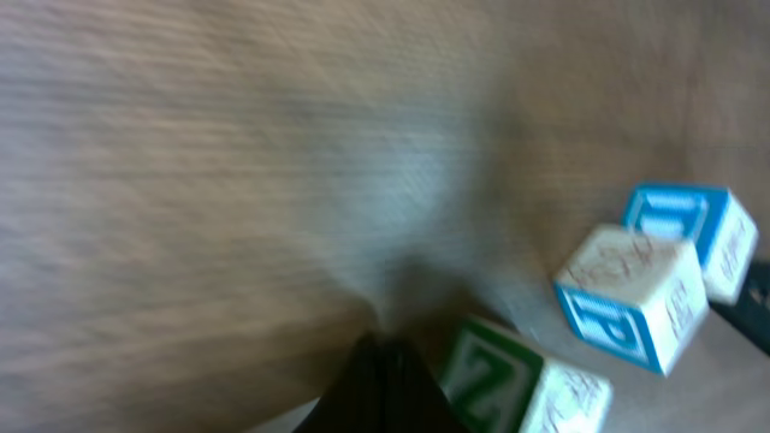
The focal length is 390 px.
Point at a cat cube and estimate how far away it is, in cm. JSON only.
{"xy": [629, 282], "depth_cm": 11.6}
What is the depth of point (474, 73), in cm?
10.5
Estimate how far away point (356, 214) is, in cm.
9.3
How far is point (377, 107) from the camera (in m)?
0.092
